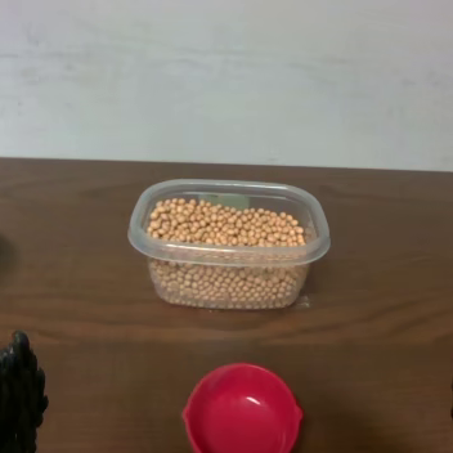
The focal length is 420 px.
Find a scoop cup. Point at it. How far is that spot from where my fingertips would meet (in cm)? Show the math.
Where the fingertips would meet: at (239, 383), depth ≈ 9.5 cm
Scoop cup: at (242, 415), depth ≈ 25.1 cm
Ahead = object depth - fingertip depth = 25.1 - 9.5 = 15.6 cm
Right of the fingertips ≈ 0.2 cm
Down from the fingertips ≈ 7.7 cm
Straight-line distance = √(ahead² + right² + down²) = √(15.6² + 0.2² + 7.7²) = 17.4 cm
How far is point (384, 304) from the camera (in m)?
0.368
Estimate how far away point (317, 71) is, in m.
0.562
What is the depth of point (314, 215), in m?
0.353
